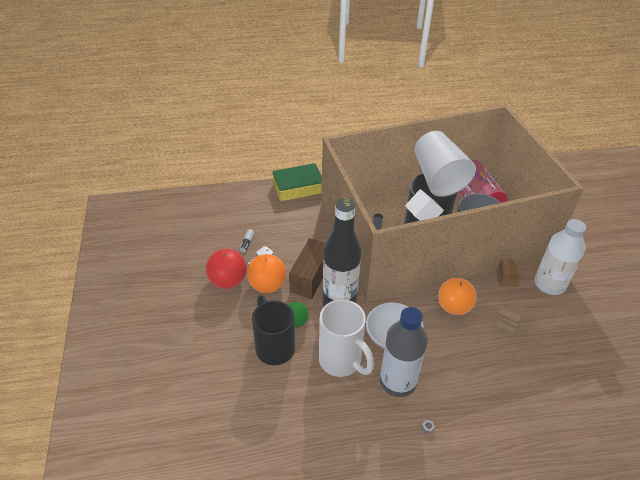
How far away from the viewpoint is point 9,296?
1866mm

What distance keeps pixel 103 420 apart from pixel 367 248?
1.577 feet

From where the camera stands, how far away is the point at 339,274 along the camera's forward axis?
0.955 meters

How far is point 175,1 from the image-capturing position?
10.780 ft

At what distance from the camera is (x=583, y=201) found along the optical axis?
124.3 cm

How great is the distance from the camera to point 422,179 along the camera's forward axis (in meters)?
1.135

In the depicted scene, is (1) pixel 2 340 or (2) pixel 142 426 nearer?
(2) pixel 142 426

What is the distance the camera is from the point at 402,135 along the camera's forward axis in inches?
45.16

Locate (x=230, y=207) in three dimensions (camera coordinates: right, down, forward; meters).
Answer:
(-0.181, -0.066, 1.216)

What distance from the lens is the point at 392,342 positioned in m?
0.848

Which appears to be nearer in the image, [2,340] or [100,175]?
[2,340]

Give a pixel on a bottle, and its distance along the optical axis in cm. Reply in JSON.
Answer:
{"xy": [342, 256], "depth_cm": 92.9}

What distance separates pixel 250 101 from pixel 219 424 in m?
1.951

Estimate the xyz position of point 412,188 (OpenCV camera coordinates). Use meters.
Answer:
(0.174, -0.097, 1.130)

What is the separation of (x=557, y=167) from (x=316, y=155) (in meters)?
1.398

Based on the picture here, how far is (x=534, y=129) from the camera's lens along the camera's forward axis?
2.513 metres

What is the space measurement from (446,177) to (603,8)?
281.0 centimetres

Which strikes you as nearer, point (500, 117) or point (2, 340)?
point (500, 117)

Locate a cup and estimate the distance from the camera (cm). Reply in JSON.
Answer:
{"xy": [439, 156], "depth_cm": 104.3}
